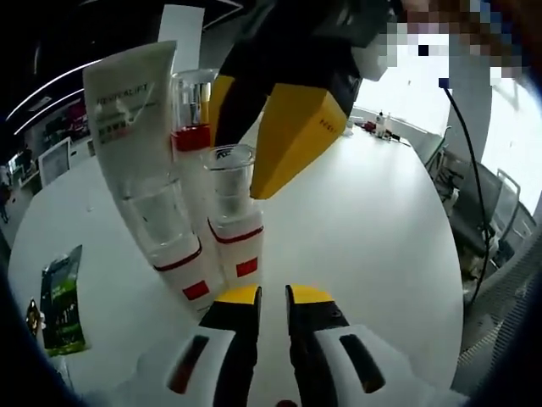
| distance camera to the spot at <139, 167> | 0.07 metres. |
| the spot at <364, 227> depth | 0.22 metres. |
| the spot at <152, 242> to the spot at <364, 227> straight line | 0.24 metres. |
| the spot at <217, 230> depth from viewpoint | 0.08 metres. |
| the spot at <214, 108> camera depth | 0.08 metres. |
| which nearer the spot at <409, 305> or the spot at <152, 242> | The spot at <152, 242>. |
